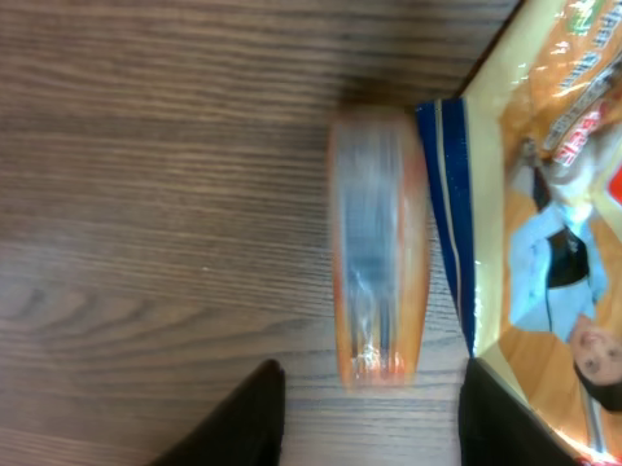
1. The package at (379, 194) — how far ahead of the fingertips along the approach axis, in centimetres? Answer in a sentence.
Along where the gripper points, the separation between its tips and the package at (379, 194) is 3.2 cm.
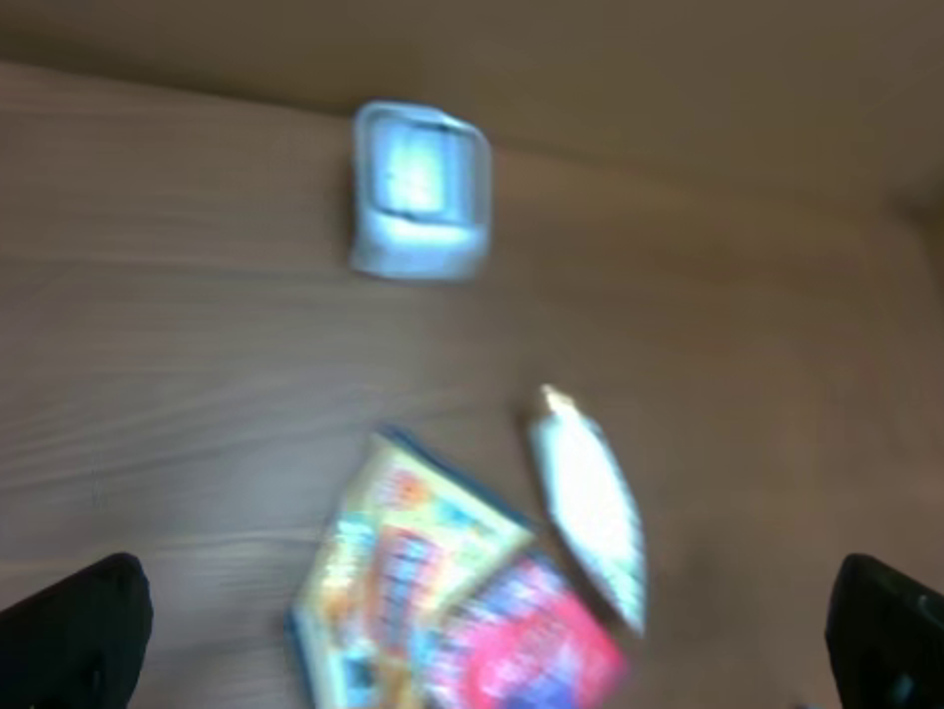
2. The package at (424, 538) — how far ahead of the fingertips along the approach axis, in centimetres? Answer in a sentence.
Along where the gripper points, the separation between its tips and the package at (424, 538) is 29.9 cm.
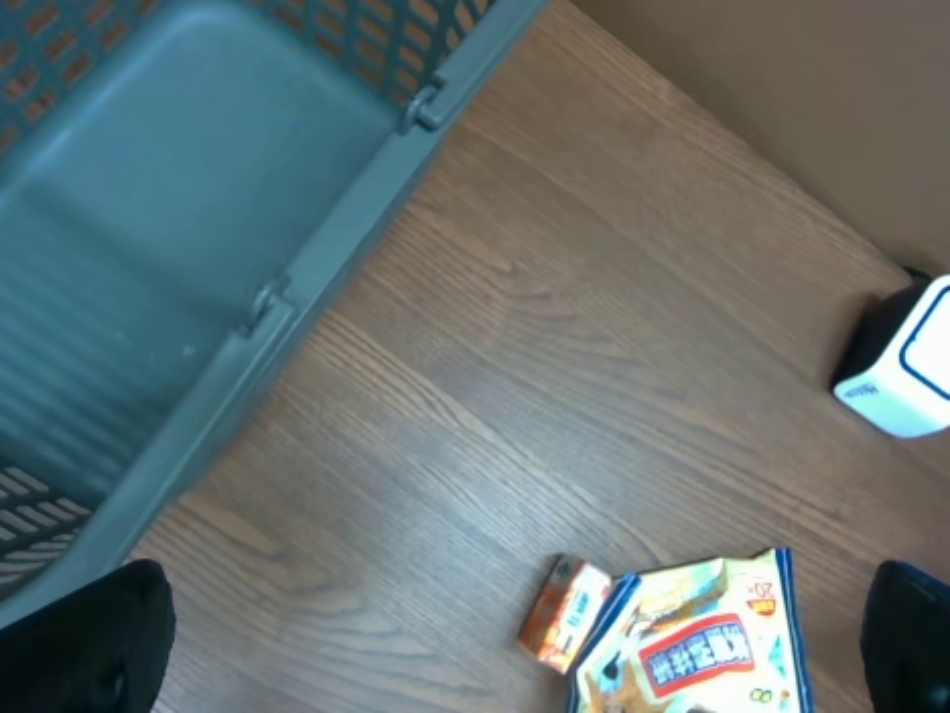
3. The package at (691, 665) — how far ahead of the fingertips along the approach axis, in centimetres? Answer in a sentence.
Along where the gripper points, the separation between its tips and the package at (691, 665) is 26.4 cm.
